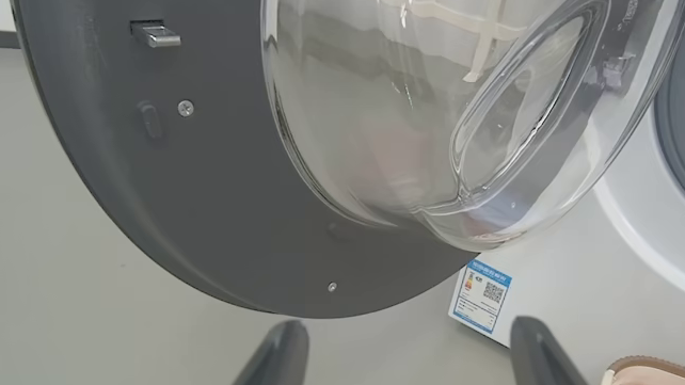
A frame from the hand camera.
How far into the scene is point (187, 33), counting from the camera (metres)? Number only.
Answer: 0.235
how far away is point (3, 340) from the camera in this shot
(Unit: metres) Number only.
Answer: 0.690
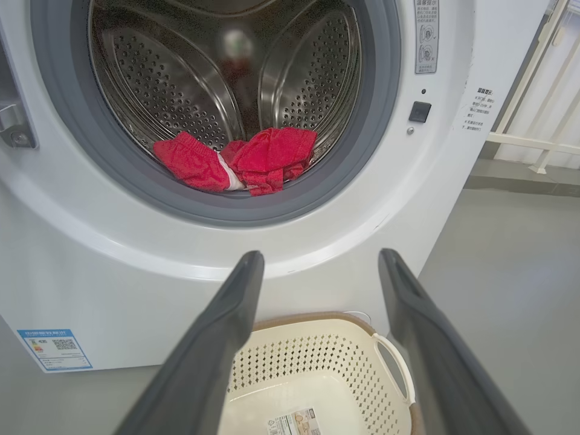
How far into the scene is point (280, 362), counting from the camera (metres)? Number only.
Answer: 0.502
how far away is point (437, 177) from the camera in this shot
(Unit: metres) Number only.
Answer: 0.363
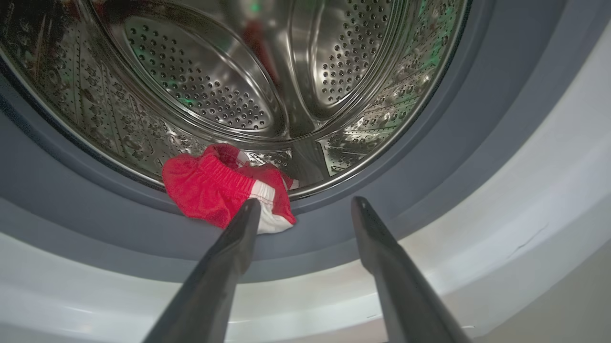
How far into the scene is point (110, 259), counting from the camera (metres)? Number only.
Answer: 0.152
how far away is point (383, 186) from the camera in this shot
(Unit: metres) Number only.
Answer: 0.186
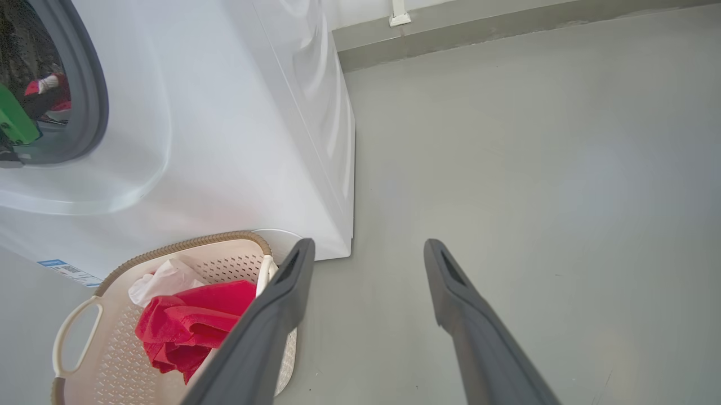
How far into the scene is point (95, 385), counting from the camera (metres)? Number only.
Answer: 0.343
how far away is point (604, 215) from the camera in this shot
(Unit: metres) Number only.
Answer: 0.417
